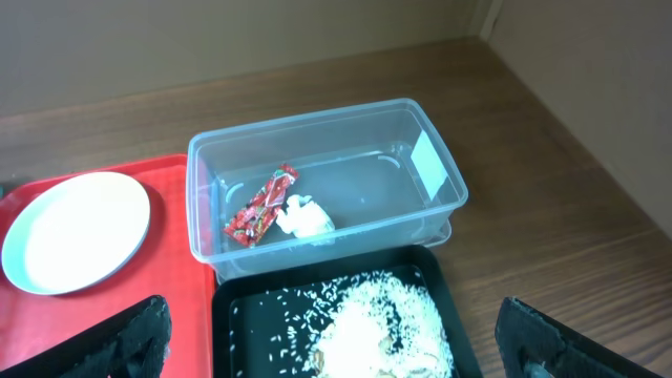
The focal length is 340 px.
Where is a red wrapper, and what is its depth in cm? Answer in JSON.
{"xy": [246, 229], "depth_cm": 45.5}
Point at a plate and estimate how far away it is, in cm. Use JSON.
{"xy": [78, 231], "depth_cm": 47.0}
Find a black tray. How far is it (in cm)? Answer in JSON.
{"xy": [255, 323], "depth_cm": 40.3}
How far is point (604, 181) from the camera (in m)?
0.531
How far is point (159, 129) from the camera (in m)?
0.585
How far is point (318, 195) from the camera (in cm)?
50.1
